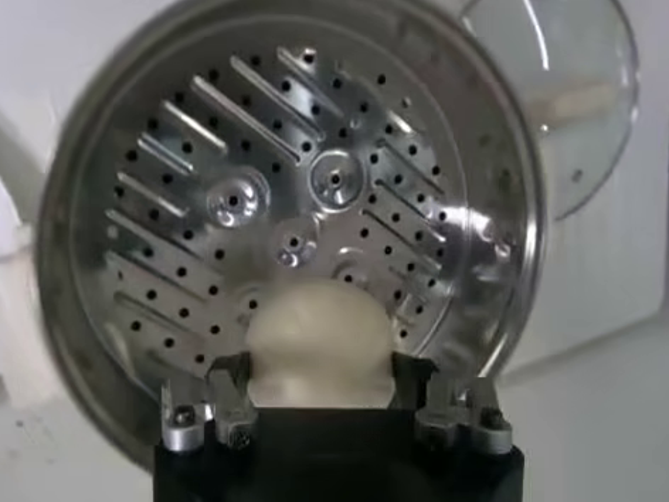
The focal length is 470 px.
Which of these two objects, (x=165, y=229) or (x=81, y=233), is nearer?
(x=81, y=233)

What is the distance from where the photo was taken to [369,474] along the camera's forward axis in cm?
13.5

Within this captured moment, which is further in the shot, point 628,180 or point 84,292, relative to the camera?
point 628,180

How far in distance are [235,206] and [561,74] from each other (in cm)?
45.9

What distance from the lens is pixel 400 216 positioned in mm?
350

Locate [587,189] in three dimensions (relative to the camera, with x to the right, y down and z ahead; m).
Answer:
(0.318, -0.077, 0.615)

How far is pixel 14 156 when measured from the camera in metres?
0.374

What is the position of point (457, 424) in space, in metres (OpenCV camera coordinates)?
(0.040, 0.057, 0.156)

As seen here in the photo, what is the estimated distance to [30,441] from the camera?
0.423 metres

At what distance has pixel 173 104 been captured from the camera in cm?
27.1

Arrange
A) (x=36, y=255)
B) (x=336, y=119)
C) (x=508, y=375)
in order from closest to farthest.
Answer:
(x=36, y=255), (x=336, y=119), (x=508, y=375)

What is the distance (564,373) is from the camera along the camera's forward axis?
2.114 ft

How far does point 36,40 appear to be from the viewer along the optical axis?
36.4cm

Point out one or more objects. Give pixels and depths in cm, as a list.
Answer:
- empty perforated floor (267, 204): 30.9 cm
- baozi (318, 345): 22.2 cm

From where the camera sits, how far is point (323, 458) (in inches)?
5.53

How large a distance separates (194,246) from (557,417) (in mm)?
483

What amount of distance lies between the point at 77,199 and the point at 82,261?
0.036 m

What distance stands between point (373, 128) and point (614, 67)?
16.89 inches
